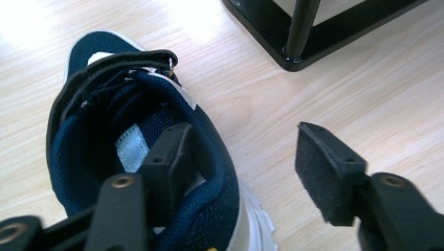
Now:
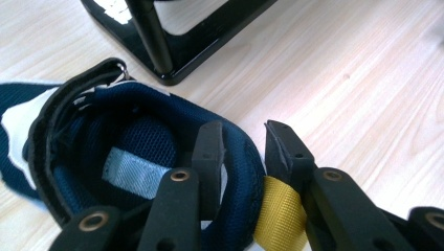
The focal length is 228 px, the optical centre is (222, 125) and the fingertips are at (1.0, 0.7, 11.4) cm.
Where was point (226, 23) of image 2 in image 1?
[357, 23]
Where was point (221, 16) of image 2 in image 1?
[354, 14]
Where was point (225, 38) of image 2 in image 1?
[353, 36]
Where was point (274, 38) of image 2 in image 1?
[404, 45]
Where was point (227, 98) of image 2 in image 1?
[349, 93]
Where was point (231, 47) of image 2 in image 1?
[357, 47]
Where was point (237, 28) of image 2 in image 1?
[366, 29]
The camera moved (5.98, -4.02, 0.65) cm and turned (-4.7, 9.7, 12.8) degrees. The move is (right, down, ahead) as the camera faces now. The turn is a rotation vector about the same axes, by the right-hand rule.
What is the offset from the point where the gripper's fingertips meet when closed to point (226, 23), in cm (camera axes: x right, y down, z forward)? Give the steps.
Match in image 1: (357, 23)
Lens distortion: small
Without the rotation = (357, 23) rotated by (4.7, -9.7, -12.8) degrees = (288, -15)
Disparity in x = 288 - 226 = 62 px
Pixels from centre = 288 - 222 = 66 px
Depth = (focal length * move right - pixels from centre * move ahead) / disparity = (228 * 5.98 - 66 * 0.65) / 62 = (1363.44 - 42.9) / 62 = 1320.54 / 62 = 21.3 cm
Right of the camera = (x - centre x) * depth / focal length = (226 - 222) * 21.3 / 228 = 0.4 cm
Down from the camera = (y - centre y) * depth / focal length = (23 - 125) * 21.3 / 228 = -9.5 cm
Offset = (right, down, depth) - fingertips = (0.4, -9.5, 21.3) - (1.0, 0.7, 11.4) = (-0.6, -10.2, 9.9) cm
Would the fingertips close on that exact spot? no
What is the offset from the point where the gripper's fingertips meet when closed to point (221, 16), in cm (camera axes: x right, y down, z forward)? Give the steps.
Match in image 1: (354, 14)
Lens distortion: small
Without the rotation = (354, 14) rotated by (4.7, -9.7, -12.8) degrees = (283, -23)
Disparity in x = 283 - 221 = 62 px
Pixels from centre = 283 - 222 = 61 px
Depth = (focal length * move right - pixels from centre * move ahead) / disparity = (228 * 5.98 - 61 * 0.65) / 62 = (1363.44 - 39.65) / 62 = 1323.79 / 62 = 21.4 cm
Right of the camera = (x - centre x) * depth / focal length = (221 - 222) * 21.4 / 228 = -0.1 cm
Down from the camera = (y - centre y) * depth / focal length = (16 - 125) * 21.4 / 228 = -10.2 cm
Offset = (right, down, depth) - fingertips = (-0.1, -10.2, 21.4) - (1.0, 0.7, 11.4) = (-1.1, -10.9, 10.0) cm
Would the fingertips close on that exact spot? no
